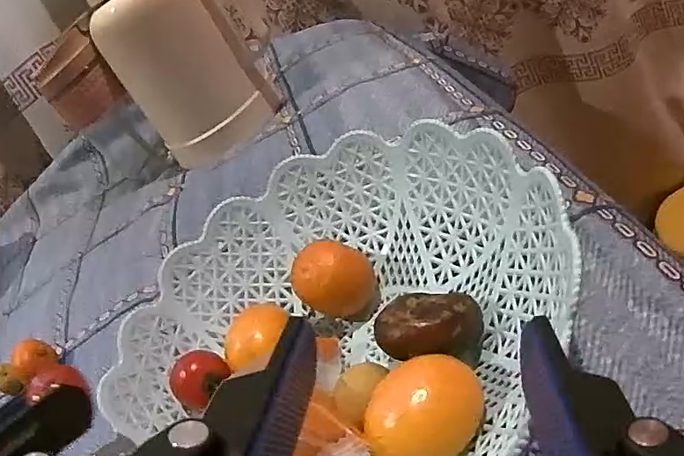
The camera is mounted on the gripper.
Operator: 8 cm wide hole, the orange fruit at pixel x=333, y=276 pass or not
Robot: Yes
Operator: Range to the small red tomato at pixel x=196, y=375? Reply in plain English.
Robot: The depth of the small red tomato at pixel x=196, y=375 is 21.7 cm.
